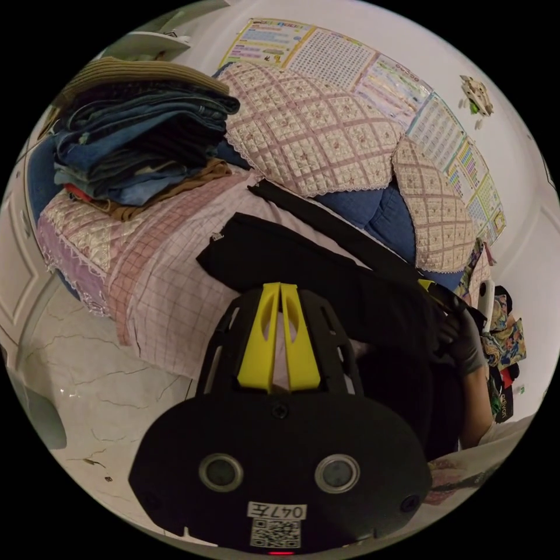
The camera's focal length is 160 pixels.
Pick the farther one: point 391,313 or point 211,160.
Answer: Point 211,160.
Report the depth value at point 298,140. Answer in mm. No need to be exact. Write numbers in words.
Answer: Six hundred seventy-three millimetres.
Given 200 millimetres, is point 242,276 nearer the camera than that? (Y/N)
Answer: N.
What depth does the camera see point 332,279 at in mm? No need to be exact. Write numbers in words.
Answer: Four hundred forty-seven millimetres.
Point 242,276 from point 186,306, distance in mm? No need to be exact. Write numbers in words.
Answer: One hundred twenty-three millimetres.
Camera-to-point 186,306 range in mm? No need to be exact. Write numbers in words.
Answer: Two hundred seventy-three millimetres.
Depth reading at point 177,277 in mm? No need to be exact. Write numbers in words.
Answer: Two hundred seventy-nine millimetres.
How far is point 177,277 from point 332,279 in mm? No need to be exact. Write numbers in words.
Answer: Three hundred eighty-one millimetres.
